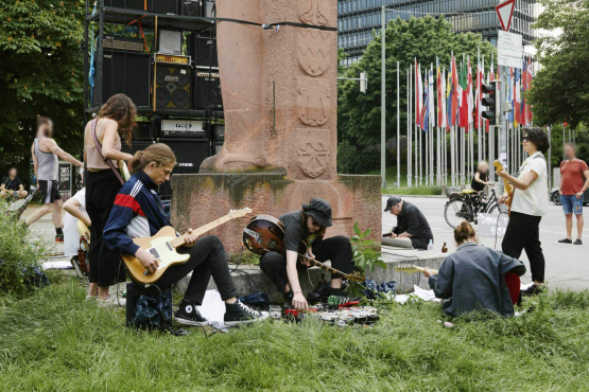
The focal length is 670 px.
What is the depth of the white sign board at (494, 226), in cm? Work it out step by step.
Edge pixels: (477, 225), (507, 225)
Real size: about 33.2 cm
Size in pixels = 507 - 477 = 30 px
Depth = focal length * real size / size in pixels = 670 * 33.2 / 30 = 741.5 cm
